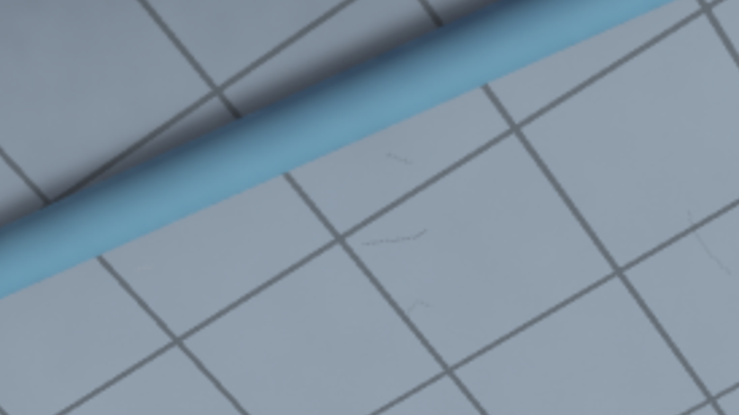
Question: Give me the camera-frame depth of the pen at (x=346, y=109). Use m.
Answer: 0.166

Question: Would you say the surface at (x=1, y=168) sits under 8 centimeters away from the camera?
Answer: No

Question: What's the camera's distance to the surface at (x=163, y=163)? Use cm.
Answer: 17.0

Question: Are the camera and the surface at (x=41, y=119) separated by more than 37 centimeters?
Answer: No

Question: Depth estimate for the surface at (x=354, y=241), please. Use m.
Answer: 0.183

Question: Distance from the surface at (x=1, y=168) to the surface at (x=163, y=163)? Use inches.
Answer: 0.8

